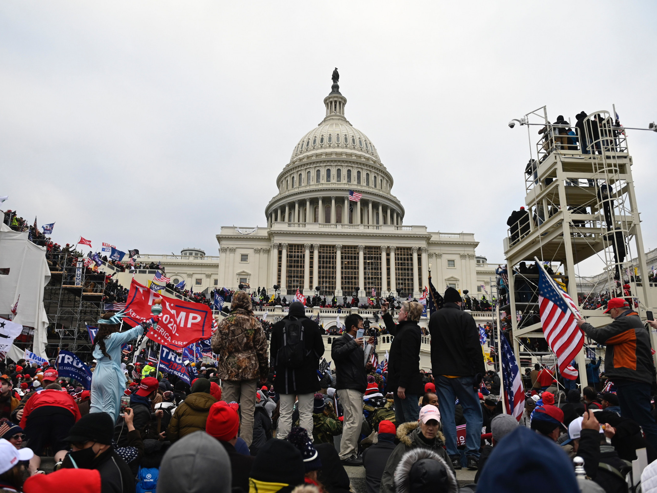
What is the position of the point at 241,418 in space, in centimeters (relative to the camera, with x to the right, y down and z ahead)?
(-126, 248, 735)

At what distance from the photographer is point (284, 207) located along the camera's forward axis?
248ft

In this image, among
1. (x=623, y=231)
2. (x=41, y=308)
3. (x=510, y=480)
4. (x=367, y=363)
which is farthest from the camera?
(x=41, y=308)

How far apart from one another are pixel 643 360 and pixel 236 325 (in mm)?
5495

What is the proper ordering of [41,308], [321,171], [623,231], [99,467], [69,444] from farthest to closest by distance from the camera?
1. [321,171]
2. [41,308]
3. [623,231]
4. [69,444]
5. [99,467]

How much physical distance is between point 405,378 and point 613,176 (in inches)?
451

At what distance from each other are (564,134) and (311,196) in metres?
56.5

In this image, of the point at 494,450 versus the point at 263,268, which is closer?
the point at 494,450

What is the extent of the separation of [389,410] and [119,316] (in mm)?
4548

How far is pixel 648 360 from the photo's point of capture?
22.8 feet

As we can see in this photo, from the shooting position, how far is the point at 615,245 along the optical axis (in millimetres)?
14590

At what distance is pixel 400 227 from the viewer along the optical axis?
6279 cm

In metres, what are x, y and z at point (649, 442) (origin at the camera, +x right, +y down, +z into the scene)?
(3.83, 2.34, 6.31)

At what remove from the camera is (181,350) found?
480 inches

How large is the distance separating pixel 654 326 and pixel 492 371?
563 inches

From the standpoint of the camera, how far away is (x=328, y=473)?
4848mm

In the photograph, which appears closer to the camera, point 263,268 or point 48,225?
point 48,225

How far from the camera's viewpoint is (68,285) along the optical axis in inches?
1108

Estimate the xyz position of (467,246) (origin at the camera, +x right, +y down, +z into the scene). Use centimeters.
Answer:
(1705, -3, 6381)

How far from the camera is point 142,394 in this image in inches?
275

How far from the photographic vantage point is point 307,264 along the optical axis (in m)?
58.2

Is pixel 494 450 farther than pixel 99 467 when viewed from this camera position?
No

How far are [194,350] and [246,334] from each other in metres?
8.76
